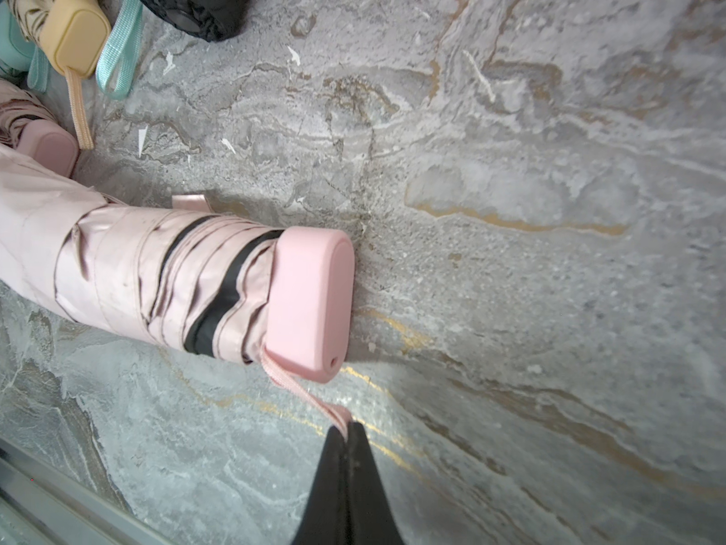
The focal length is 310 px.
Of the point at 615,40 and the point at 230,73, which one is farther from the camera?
the point at 230,73

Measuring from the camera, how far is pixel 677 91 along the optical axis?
92 mm

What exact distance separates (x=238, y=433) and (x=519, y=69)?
7.42 inches

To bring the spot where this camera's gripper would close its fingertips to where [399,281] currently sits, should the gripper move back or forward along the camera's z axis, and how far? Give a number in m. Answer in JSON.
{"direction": "forward", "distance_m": 0.026}

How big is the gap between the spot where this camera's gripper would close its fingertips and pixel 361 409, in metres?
0.03

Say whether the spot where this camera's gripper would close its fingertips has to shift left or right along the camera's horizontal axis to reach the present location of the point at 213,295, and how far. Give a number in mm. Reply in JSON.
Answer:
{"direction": "left", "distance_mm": 50}

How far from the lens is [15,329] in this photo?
262mm

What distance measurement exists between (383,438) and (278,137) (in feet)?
0.45

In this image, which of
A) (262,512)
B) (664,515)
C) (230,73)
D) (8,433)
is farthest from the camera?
(8,433)

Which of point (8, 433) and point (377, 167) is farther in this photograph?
point (8, 433)

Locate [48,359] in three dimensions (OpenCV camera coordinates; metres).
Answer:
(-0.254, 0.066, 0.233)

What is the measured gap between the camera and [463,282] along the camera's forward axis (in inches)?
4.43

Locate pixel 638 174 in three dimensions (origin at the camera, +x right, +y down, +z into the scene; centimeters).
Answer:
(8.2, -2.7, 9.5)

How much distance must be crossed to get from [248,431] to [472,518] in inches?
4.04

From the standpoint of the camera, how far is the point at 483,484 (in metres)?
0.11

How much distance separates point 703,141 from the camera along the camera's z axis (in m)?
0.09

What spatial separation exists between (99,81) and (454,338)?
260mm

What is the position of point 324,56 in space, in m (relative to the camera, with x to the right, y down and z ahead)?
(-0.019, -0.096, 0.142)

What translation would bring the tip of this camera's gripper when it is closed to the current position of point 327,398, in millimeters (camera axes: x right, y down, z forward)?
(-12, 1, 36)

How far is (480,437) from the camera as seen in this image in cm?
10.8

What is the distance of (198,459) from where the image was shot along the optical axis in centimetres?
16.1

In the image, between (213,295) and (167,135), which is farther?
(167,135)

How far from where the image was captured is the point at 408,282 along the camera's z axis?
12.1 centimetres

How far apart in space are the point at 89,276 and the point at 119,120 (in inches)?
5.89

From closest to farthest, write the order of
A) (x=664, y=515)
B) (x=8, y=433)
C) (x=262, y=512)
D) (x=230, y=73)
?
(x=664, y=515)
(x=262, y=512)
(x=230, y=73)
(x=8, y=433)

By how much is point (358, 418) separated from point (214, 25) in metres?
0.20

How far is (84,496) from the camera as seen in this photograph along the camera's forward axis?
0.20m
